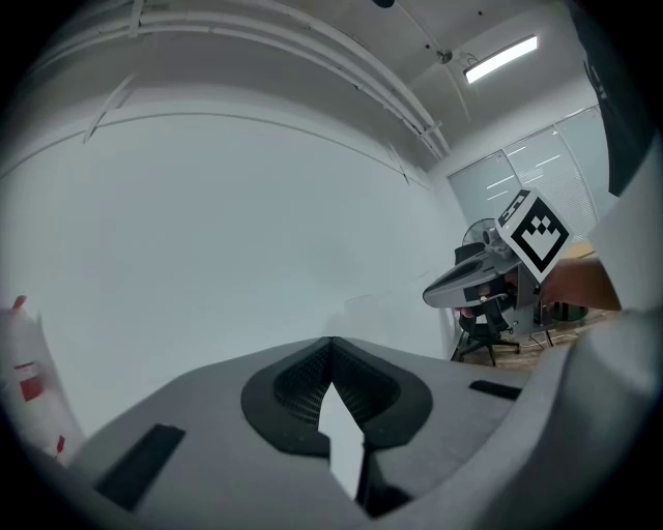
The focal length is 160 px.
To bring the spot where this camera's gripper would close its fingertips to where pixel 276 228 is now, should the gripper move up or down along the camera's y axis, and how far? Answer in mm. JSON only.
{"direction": "up", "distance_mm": 184}

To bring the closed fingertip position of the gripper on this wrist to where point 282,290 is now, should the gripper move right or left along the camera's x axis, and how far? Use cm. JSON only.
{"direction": "left", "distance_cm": 17.5}

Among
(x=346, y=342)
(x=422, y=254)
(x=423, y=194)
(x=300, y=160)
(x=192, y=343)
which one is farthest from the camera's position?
(x=423, y=194)

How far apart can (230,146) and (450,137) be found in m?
3.352

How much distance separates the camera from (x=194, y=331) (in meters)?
0.353

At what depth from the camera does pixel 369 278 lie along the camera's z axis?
2.611ft

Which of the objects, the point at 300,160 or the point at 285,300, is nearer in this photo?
the point at 285,300

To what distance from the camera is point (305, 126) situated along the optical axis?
858mm

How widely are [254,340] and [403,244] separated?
109.2 cm

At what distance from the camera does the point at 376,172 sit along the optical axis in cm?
119.0

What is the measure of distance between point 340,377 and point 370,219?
940mm

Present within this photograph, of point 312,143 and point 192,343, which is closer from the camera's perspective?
point 192,343

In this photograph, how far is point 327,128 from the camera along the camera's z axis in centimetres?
100.0

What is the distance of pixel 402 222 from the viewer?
1.186 metres

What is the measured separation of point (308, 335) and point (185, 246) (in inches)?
20.39

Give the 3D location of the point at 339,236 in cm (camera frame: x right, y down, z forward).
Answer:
(4.9, -12.4, 75.5)

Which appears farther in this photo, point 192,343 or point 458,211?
point 458,211

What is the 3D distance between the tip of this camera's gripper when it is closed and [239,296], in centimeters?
45.8

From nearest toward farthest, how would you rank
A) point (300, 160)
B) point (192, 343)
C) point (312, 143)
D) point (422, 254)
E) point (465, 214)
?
point (192, 343) < point (300, 160) < point (312, 143) < point (422, 254) < point (465, 214)

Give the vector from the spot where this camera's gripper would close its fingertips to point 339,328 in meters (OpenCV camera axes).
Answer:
(0.034, 0.227, 0.513)

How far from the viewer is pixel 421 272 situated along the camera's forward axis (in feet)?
3.782

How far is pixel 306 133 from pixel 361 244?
2.689 feet

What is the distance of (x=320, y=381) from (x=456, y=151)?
3.444 m

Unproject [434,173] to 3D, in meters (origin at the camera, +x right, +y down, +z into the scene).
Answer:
(1.909, -1.607, 2.300)

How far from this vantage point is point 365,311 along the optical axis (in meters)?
0.539

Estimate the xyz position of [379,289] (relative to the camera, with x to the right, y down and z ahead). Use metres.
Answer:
(0.274, 0.151, 0.822)

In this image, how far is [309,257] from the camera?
633 millimetres
